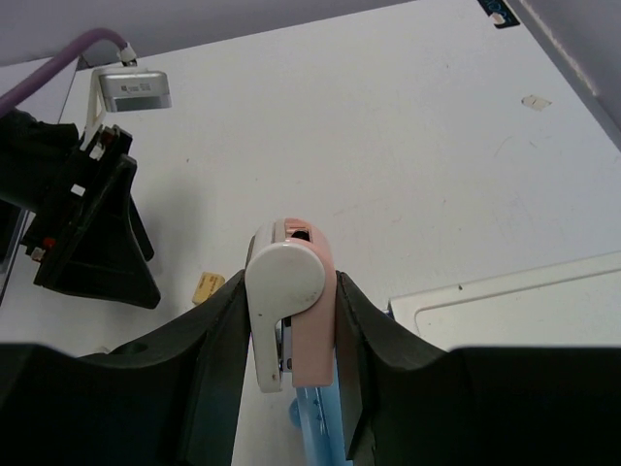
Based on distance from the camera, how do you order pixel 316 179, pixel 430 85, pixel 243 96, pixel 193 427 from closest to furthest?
pixel 193 427, pixel 316 179, pixel 430 85, pixel 243 96

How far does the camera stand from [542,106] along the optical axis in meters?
0.46

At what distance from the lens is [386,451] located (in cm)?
6.5

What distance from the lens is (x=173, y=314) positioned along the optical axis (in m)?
0.38

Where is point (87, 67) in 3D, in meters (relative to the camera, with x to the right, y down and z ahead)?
(-0.381, -0.293, 0.642)

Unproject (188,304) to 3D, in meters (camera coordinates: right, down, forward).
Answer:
(-0.124, 0.066, 0.384)

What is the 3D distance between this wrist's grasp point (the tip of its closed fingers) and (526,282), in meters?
0.12

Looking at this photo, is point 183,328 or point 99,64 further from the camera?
point 99,64

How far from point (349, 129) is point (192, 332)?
0.43 meters

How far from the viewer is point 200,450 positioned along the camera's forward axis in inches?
3.06

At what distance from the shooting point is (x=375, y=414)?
2.47 inches

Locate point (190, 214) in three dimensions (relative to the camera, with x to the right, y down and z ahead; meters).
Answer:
(-0.140, -0.029, 0.443)

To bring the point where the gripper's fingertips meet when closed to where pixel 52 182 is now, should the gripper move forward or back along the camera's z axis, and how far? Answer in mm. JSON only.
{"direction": "forward", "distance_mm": 105}

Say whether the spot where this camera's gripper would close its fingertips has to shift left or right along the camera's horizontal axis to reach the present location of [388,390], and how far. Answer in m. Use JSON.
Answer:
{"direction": "right", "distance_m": 0.017}

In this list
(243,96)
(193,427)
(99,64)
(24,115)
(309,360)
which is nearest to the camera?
(193,427)

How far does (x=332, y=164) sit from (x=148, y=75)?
0.24 m

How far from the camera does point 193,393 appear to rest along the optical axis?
7.1 cm

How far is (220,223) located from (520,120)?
14.74 inches

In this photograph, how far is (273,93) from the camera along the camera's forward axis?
1.740 feet

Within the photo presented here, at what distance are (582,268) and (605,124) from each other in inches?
14.39

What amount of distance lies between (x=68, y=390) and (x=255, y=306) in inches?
3.40

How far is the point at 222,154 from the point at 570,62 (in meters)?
0.47

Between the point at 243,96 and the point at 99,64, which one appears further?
the point at 99,64

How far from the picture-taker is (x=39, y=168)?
253mm

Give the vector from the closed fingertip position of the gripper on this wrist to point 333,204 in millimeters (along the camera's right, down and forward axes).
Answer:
(31, -55, 274)

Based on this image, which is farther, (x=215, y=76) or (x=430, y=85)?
(x=215, y=76)

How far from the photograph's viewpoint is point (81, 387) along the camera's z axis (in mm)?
42
